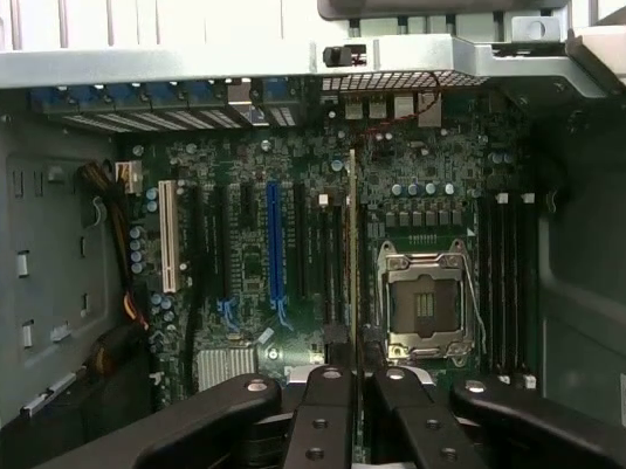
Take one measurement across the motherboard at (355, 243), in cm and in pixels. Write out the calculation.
True size ≈ 30.5 cm
Edge pixels: (131, 261), (521, 230)
Size in the image = √((521 - 131)² + (261 - 230)²) = 391 px
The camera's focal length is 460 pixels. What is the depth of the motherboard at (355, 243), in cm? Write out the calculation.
Distance = focal length × true size / size in the image = 460 × 30.5 / 391 = 35.9 cm
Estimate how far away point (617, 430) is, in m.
0.083
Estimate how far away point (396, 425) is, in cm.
8.8
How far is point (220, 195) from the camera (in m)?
0.358
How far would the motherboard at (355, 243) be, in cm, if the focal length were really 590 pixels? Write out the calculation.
Distance = focal length × true size / size in the image = 590 × 30.5 / 391 = 46.0 cm
